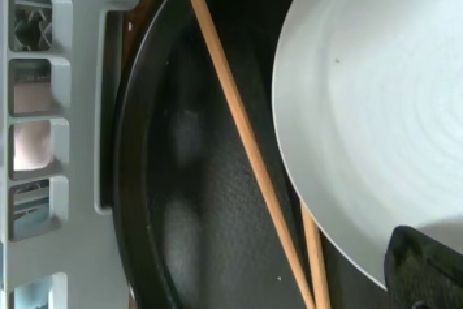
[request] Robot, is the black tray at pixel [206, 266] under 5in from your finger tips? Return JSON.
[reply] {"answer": false}
